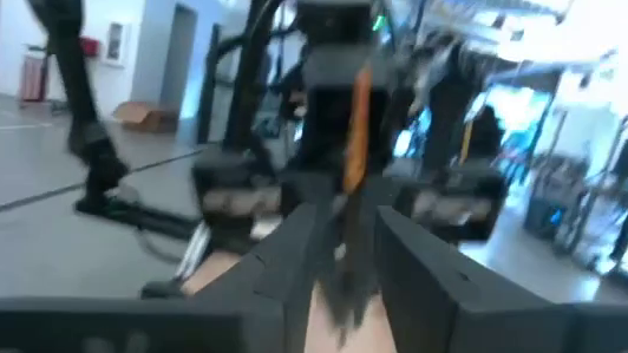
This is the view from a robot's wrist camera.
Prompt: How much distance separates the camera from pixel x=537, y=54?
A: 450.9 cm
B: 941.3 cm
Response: A

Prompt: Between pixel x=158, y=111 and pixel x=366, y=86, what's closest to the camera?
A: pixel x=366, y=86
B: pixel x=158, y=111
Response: A

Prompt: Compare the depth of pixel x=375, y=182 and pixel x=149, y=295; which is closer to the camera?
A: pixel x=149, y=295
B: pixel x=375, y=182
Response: B

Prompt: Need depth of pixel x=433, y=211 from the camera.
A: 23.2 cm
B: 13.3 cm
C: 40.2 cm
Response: A

